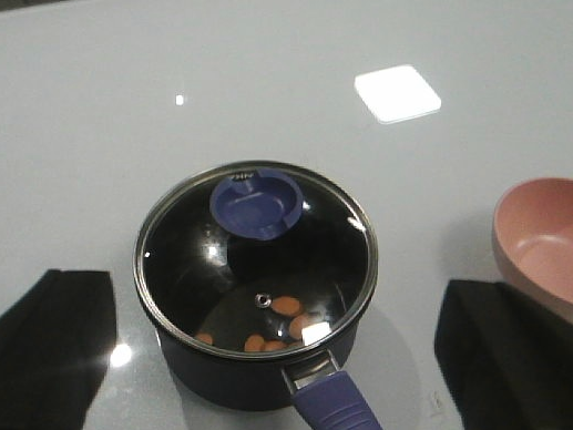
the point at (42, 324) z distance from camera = 88 millimetres
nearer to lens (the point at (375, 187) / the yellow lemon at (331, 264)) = No yellow lemon in this image
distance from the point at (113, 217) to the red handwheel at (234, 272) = Not visible
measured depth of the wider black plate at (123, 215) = No wider black plate in view
